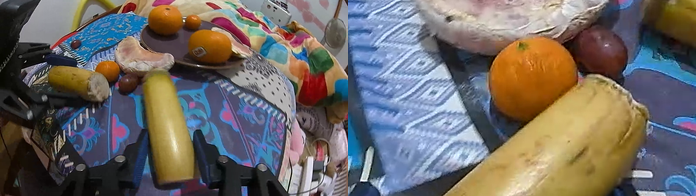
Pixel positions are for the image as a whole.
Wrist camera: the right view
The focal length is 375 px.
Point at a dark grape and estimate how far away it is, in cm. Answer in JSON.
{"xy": [599, 50], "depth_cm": 15.0}
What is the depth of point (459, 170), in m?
0.13
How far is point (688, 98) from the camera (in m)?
0.15
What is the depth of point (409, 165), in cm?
13.4
